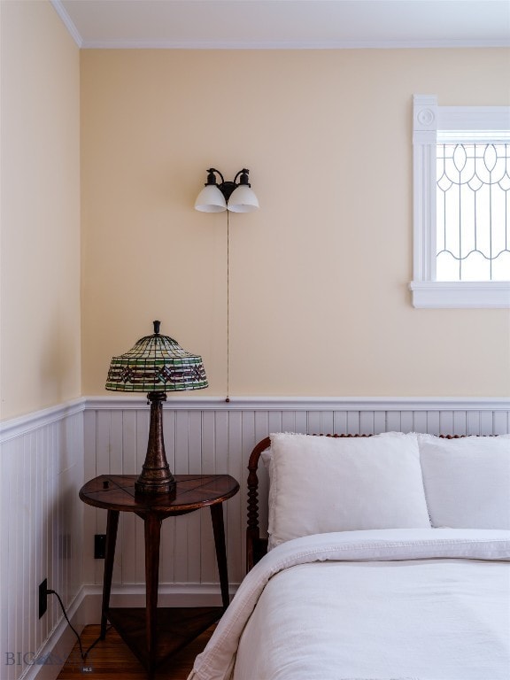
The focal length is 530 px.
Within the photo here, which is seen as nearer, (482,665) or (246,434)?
(482,665)

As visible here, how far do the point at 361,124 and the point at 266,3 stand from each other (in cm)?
67

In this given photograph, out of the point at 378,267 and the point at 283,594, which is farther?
the point at 378,267

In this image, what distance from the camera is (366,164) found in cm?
254

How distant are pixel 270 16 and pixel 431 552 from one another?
88.9 inches

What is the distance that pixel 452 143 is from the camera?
8.56ft

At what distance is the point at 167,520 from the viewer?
2.53m

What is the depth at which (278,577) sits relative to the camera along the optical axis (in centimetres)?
170

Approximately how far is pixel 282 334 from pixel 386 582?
4.08 feet

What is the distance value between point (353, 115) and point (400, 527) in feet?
6.13

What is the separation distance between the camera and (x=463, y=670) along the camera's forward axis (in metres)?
1.16

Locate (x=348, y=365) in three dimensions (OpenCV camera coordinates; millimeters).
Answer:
(449, 121, 2535)

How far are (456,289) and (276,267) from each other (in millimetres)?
859

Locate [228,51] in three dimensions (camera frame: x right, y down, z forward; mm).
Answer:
(-125, -1381, 2529)

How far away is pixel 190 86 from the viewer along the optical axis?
253cm

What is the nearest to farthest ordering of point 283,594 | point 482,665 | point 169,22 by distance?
point 482,665 → point 283,594 → point 169,22

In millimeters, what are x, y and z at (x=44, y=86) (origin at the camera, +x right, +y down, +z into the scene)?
(-838, -1011, 2104)

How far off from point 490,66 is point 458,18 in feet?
1.08

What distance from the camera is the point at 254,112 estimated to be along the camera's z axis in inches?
99.6

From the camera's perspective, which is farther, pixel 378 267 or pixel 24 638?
pixel 378 267

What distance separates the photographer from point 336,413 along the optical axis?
2521mm

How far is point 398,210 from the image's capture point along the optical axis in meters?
2.54

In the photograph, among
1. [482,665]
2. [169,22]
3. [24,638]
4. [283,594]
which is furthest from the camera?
[169,22]
